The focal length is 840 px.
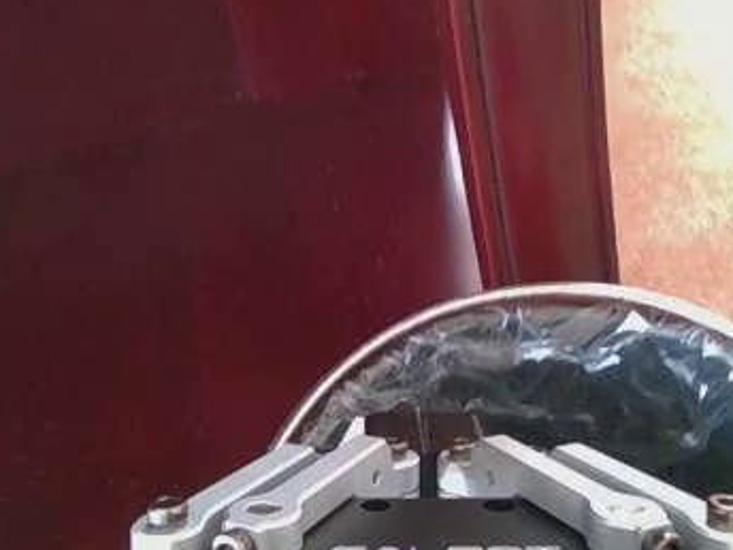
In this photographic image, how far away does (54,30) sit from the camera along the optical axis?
69.8 cm

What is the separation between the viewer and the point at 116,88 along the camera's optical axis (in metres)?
0.740

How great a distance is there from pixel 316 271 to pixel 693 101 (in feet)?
1.417

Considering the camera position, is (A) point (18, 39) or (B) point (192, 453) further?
(A) point (18, 39)

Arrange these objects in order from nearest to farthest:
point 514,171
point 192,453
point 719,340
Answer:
1. point 719,340
2. point 514,171
3. point 192,453

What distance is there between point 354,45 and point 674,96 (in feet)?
1.051

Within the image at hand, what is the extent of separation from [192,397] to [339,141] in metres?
0.266

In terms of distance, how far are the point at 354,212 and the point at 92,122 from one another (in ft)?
0.903

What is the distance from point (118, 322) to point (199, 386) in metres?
0.096

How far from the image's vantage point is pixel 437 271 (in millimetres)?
605

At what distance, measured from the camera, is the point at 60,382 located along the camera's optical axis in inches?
23.53

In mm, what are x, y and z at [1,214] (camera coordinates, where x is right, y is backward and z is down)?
(-319, -728, -53)

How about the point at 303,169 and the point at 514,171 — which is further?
the point at 303,169

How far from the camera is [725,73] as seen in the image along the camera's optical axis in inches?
32.33

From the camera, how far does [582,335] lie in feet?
1.124

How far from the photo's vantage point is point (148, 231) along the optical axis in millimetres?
684

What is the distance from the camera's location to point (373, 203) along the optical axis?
2.178ft

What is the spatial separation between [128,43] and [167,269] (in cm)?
21.3

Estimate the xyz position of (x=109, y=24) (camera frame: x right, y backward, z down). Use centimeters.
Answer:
(-21.9, -70.3, -21.4)

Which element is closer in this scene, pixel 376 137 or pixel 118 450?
pixel 118 450

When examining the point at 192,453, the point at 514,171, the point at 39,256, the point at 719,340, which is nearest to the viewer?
the point at 719,340

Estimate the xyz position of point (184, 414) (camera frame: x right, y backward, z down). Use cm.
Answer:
(-12.1, -56.3, 9.3)

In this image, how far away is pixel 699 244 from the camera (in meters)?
0.684
